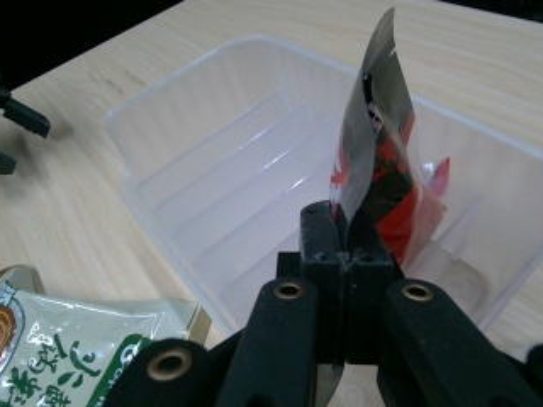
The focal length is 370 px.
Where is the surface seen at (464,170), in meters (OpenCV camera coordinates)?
(0.098, -0.017, 0.181)

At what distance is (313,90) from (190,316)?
0.17m

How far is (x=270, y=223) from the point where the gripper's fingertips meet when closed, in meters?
0.16

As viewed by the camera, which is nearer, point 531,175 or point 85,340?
point 531,175

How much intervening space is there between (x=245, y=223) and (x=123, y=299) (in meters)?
0.10

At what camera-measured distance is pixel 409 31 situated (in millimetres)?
397

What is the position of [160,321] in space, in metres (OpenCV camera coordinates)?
(-0.068, 0.073, 0.233)

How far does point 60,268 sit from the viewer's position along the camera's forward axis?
294mm

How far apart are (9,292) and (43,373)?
2.53 inches

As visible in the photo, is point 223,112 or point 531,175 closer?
point 531,175

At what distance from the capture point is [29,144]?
42.0 centimetres

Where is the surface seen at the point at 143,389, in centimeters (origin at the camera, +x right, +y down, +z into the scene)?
(-1.7, 2.5, 5.1)

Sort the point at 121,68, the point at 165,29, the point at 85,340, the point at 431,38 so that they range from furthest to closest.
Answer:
the point at 165,29
the point at 121,68
the point at 431,38
the point at 85,340

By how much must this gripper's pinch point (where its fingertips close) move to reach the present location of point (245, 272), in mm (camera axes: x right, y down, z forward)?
(-33, 39, 135)

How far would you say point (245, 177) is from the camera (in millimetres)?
283

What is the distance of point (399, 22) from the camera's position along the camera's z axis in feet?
1.35

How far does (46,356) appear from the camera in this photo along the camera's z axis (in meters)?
0.23

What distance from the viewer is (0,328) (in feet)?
0.81

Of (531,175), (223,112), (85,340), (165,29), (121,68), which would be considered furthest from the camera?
(165,29)

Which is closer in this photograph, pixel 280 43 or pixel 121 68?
pixel 280 43

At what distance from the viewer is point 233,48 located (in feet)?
0.88

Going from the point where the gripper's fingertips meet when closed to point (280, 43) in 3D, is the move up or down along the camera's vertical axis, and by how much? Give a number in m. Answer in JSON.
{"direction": "up", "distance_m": 0.116}

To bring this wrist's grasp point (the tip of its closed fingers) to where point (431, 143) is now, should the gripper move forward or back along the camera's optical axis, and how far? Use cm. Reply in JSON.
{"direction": "forward", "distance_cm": 7.8}

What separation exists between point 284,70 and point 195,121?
0.245ft

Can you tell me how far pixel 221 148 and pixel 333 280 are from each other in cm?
19.9

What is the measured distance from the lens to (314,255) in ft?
0.25

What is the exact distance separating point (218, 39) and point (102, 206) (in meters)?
0.27
